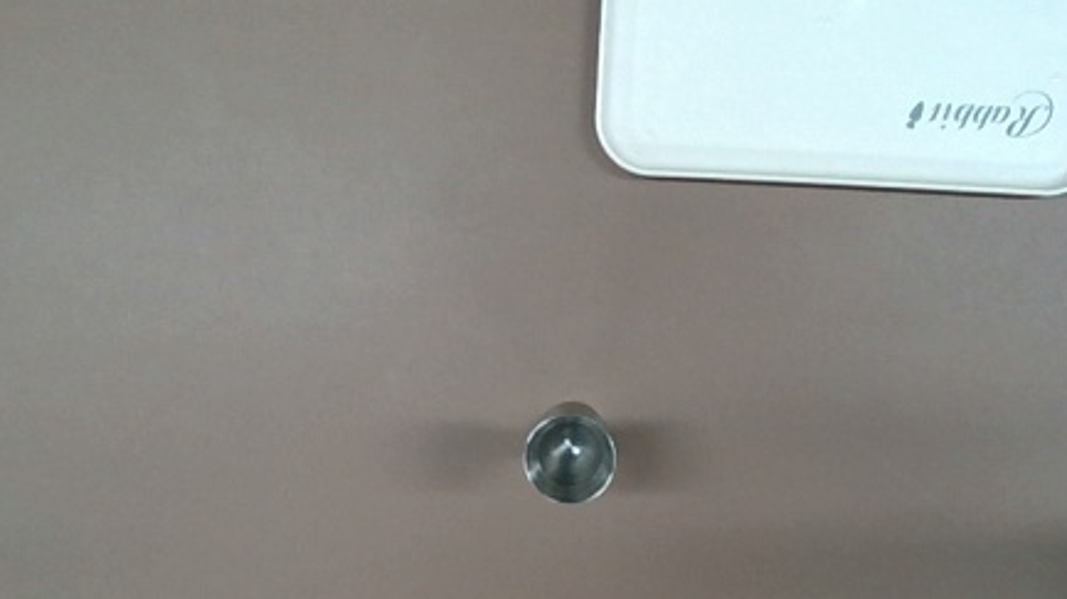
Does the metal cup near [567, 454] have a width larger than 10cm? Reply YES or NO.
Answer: NO.
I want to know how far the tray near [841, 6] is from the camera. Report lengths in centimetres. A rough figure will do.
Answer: Roughly 57cm from the viewpoint.
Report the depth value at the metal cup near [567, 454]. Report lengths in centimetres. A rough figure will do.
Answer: It's 51cm away.
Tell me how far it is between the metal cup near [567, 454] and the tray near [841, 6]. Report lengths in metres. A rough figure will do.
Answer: approx 0.32m
